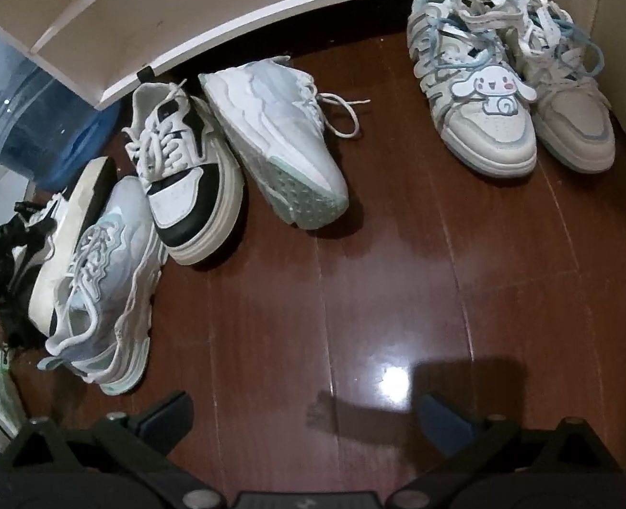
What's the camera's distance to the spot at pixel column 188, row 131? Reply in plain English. The depth of the spot at pixel column 188, row 131 is 13.0 in.
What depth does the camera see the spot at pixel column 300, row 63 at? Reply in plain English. The distance from the camera to the spot at pixel column 300, row 63 is 17.4 in.
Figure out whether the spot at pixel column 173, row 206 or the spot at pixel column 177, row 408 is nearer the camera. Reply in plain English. The nearer to the camera, of the spot at pixel column 177, row 408 and the spot at pixel column 173, row 206, is the spot at pixel column 177, row 408.
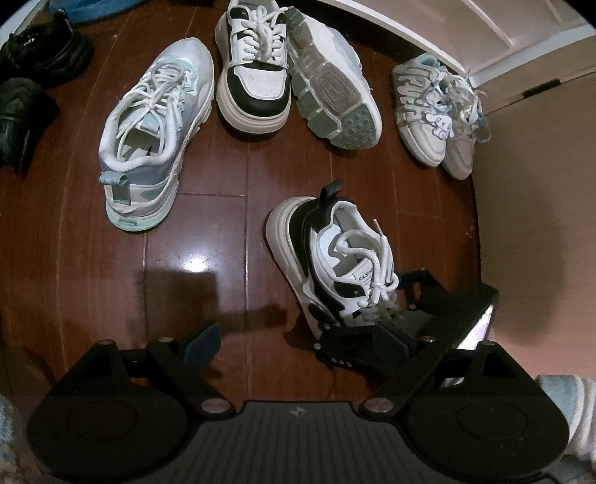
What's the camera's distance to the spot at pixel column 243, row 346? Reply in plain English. The depth of the spot at pixel column 243, row 346 is 12.7 in.
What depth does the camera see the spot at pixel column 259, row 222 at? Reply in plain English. The distance from the camera to the spot at pixel column 259, row 222 is 13.3 in.
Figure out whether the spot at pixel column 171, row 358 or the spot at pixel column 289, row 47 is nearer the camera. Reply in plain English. The nearer to the camera, of the spot at pixel column 289, row 47 and the spot at pixel column 171, row 358, is the spot at pixel column 171, row 358.
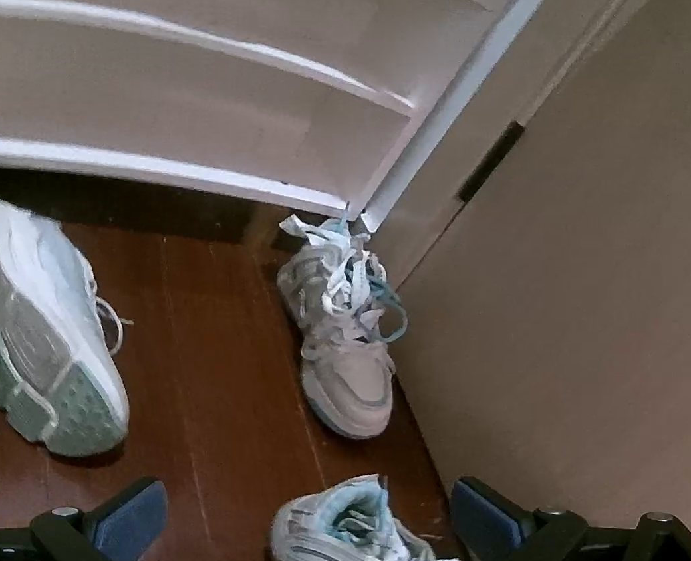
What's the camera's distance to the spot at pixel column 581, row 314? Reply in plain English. The depth of the spot at pixel column 581, row 314 is 15.5 in.
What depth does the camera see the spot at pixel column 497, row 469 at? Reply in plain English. The distance from the camera to the spot at pixel column 497, row 469 is 17.1 in.
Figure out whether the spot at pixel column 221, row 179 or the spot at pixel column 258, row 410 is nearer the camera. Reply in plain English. The nearer to the camera, of the spot at pixel column 258, row 410 and the spot at pixel column 221, row 179, is the spot at pixel column 258, row 410.
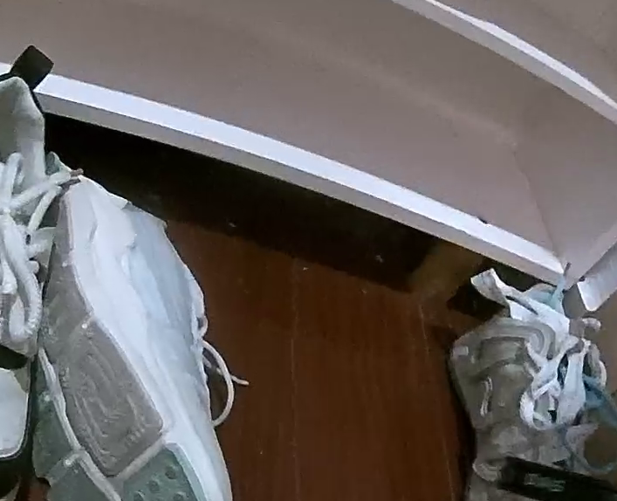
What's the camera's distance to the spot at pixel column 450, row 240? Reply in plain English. The depth of the spot at pixel column 450, row 240 is 20.7 in.
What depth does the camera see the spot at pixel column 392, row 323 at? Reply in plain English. The distance from the camera to the spot at pixel column 392, row 323 is 21.4 in.
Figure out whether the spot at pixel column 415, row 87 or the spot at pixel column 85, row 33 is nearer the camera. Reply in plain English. The nearer to the camera, of the spot at pixel column 85, row 33 and the spot at pixel column 415, row 87, is the spot at pixel column 85, row 33.
